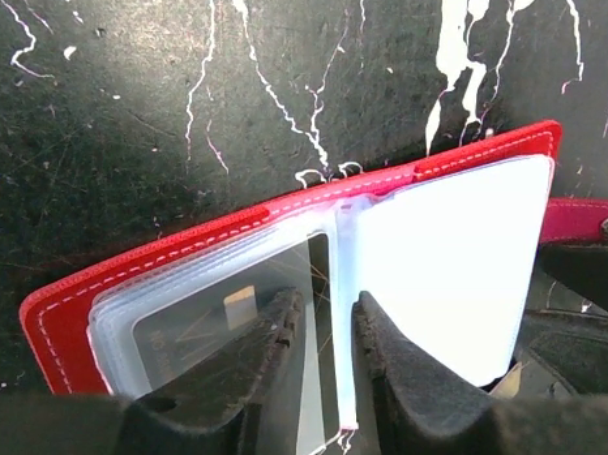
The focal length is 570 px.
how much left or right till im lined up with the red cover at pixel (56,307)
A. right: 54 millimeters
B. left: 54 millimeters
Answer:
B. left: 54 millimeters
